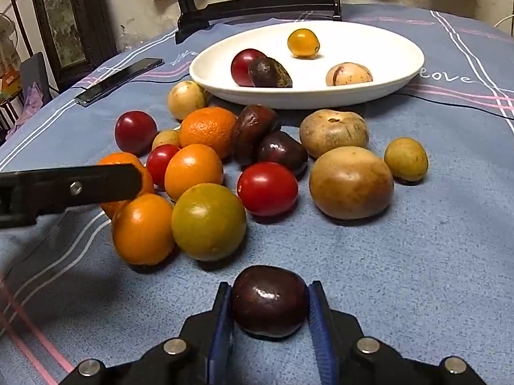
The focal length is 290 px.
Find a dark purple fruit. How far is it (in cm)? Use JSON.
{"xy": [270, 307], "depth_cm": 10.3}
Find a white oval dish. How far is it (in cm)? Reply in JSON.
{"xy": [395, 62], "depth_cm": 27.3}
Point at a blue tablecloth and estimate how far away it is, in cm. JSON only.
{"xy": [467, 262], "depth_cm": 12.4}
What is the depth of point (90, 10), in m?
1.05
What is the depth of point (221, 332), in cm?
8.6
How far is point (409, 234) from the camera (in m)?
0.14
